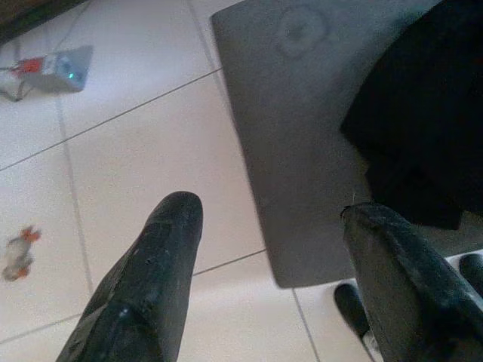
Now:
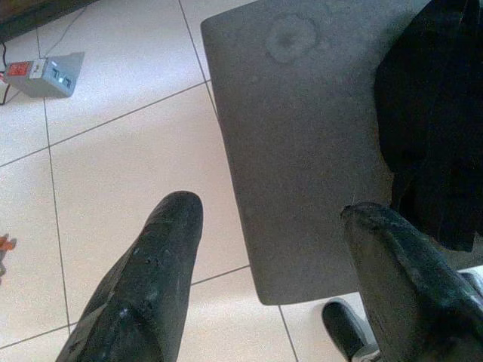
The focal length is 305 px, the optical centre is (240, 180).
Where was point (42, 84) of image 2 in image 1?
[54, 80]
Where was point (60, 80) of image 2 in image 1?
[71, 75]
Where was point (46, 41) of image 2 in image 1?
[55, 36]
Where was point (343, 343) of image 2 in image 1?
[354, 322]
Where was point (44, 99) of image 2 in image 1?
[57, 95]
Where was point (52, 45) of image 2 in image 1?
[61, 40]
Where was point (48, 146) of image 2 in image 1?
[64, 140]
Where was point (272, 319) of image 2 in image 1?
[286, 301]
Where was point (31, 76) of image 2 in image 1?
[44, 72]
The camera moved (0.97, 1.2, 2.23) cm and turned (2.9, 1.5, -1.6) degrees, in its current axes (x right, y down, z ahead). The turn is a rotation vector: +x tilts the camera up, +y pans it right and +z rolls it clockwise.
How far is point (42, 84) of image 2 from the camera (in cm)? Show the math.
In image 1: (54, 80)
Lens distortion: small
Without the rotation = (54, 80) rotated by (-2.9, -1.5, 1.6) degrees = (49, 90)
Shift in x = 49 - 42 = 7 px, too small to triangulate
Depth: about 101.8 cm
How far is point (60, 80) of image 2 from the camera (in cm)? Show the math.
In image 1: (71, 75)
Lens distortion: small
Without the rotation = (71, 75) rotated by (-2.9, -1.5, 1.6) degrees = (66, 86)
Shift in x = 66 - 60 = 6 px, too small to triangulate
Depth: about 103.4 cm
